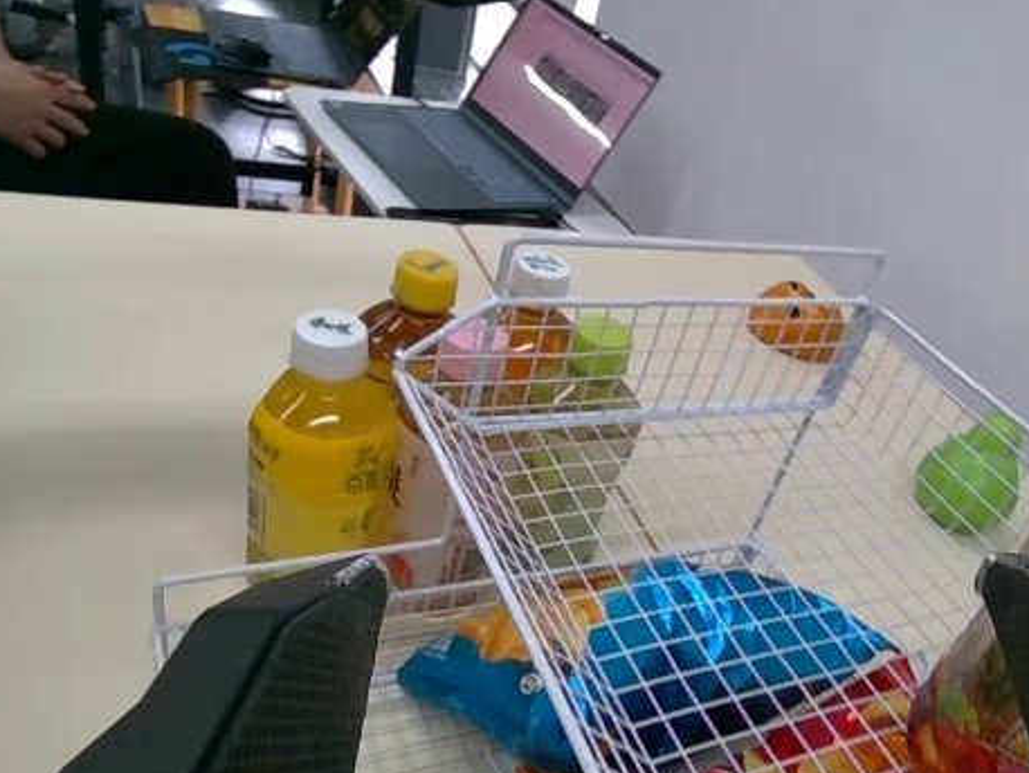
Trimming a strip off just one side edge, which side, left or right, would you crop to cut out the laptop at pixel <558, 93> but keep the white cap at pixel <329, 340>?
right
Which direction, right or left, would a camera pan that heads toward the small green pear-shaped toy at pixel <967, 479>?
right
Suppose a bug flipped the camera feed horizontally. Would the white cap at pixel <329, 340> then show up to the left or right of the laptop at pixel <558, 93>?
right
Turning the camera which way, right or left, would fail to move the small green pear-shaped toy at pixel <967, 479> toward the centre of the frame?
left
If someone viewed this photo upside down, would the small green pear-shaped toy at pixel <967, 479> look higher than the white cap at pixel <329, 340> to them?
yes
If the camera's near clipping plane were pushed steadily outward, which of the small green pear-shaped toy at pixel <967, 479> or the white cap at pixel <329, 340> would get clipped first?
the white cap
